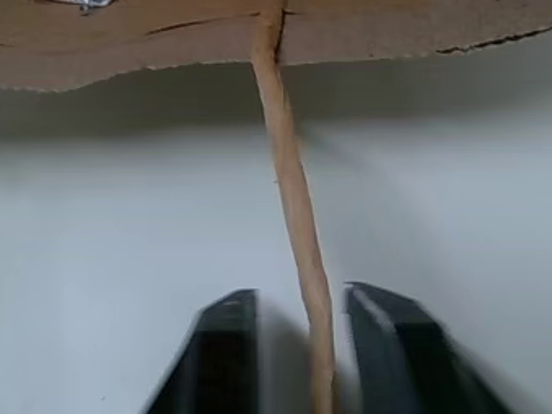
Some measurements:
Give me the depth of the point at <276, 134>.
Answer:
0.100m.
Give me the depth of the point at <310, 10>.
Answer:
0.118m.
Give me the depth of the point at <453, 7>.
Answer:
0.110m.
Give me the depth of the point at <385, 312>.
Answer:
0.083m.
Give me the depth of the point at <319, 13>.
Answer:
0.114m.
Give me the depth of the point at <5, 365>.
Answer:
0.114m.
